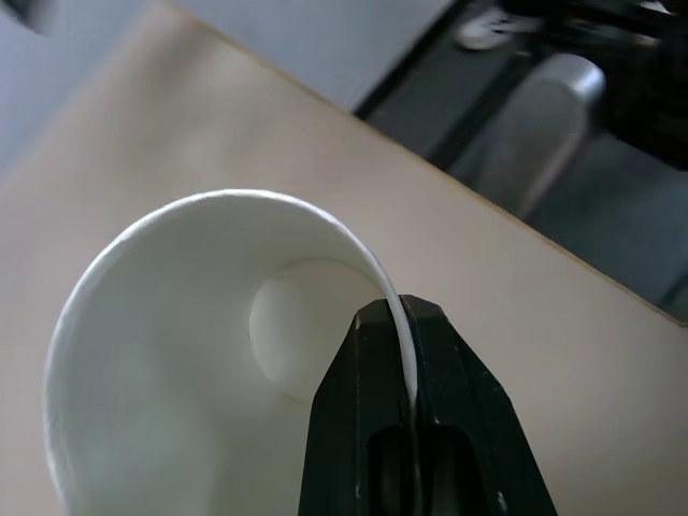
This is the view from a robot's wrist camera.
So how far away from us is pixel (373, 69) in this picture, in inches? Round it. 36
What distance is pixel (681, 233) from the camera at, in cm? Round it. 86
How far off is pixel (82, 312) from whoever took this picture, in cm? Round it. 8
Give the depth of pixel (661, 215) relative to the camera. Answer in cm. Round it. 88
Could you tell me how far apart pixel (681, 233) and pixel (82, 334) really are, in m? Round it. 1.08
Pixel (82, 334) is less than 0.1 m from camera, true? Yes
